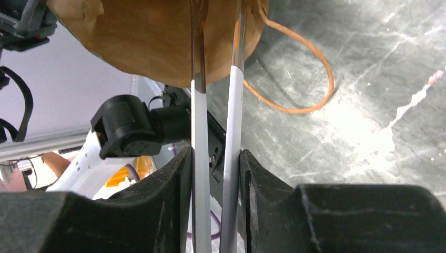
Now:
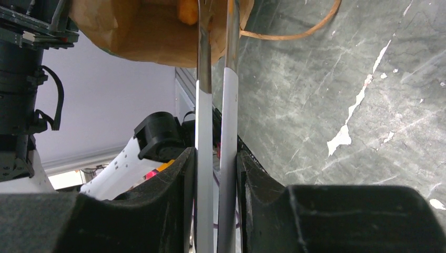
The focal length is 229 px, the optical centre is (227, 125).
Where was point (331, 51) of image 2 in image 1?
[383, 38]
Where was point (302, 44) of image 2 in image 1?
[339, 26]
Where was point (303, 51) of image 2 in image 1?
[338, 35]
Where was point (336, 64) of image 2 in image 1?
[389, 54]
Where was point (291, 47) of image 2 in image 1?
[320, 28]
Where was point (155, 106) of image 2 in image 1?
[107, 86]
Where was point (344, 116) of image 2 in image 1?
[389, 118]
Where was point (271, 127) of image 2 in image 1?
[275, 122]
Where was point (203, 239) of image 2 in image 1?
moved
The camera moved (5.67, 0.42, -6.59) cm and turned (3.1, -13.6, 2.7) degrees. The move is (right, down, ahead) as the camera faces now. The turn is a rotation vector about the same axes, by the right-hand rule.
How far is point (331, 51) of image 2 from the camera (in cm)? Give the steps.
Match in image 1: (383, 38)
Lens distortion: small
Without the rotation = (383, 38) rotated by (-3.1, 13.6, -2.7) degrees = (469, 24)
Shift in x = 469 − 331 = 138 px
Pixels from centre = 469 − 227 = 242 px
Depth = (focal length × move right − pixels from centre × move ahead) ÷ shift = (229 × 5.67 − 242 × (-6.59)) ÷ 138 = (1298.43 − (-1594.78)) ÷ 138 = 2893.21 ÷ 138 = 21.0 cm
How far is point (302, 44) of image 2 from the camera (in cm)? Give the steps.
Match in image 1: (339, 26)
Lens distortion: small
Without the rotation = (339, 26) rotated by (-3.1, 13.6, -2.7) degrees = (407, 19)
Shift in x = 407 − 302 = 105 px
Pixels from centre = 407 − 227 = 180 px
Depth = (focal length × move right − pixels from centre × move ahead) ÷ shift = (229 × 5.67 − 180 × (-6.59)) ÷ 105 = (1298.43 − (-1186.2)) ÷ 105 = 2484.63 ÷ 105 = 23.7 cm
